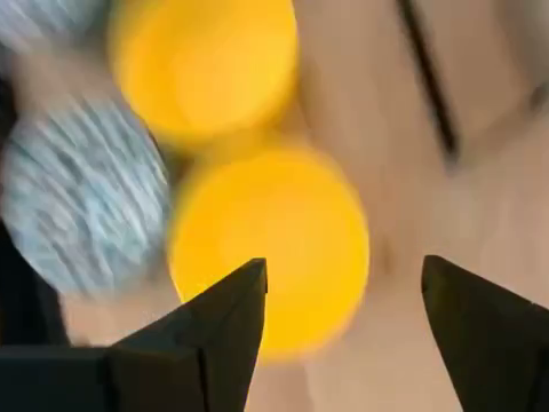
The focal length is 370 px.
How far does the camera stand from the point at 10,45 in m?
0.323

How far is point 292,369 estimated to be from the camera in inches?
9.83

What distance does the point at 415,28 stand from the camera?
218 mm

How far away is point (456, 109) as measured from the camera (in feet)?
0.695

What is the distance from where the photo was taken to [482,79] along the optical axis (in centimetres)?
20.6

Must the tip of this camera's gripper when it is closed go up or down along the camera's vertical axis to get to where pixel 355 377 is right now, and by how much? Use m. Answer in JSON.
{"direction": "down", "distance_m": 0.092}

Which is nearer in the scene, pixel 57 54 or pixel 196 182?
pixel 196 182

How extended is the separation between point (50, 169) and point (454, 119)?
10.06 inches

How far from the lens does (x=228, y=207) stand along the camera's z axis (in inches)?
8.51

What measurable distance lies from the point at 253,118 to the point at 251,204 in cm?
4.8

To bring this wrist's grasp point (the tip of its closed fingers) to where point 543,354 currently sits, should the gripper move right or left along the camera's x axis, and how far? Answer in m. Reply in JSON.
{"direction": "right", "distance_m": 0.022}

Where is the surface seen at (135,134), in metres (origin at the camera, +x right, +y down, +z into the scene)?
(-0.082, -0.042, 0.227)

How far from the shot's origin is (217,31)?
212 millimetres

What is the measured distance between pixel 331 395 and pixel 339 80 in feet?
0.678

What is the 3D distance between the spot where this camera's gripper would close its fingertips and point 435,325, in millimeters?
29

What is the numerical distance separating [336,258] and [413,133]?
9.2 cm

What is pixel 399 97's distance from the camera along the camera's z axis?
0.224m

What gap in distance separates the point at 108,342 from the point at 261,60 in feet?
0.790

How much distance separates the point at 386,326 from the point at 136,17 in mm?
240

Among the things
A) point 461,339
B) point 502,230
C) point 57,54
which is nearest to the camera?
point 461,339

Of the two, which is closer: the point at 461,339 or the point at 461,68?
the point at 461,339

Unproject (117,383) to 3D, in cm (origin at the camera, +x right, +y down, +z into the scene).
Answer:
(-1.6, 1.8, 3.8)

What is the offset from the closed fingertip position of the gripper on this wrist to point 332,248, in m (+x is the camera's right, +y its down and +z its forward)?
(0.012, 0.004, 0.090)

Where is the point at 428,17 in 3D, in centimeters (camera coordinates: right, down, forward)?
(9.3, -11.4, 21.6)

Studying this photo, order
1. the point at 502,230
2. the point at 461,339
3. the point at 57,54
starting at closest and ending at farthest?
1. the point at 461,339
2. the point at 502,230
3. the point at 57,54

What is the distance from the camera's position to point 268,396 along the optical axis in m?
0.256
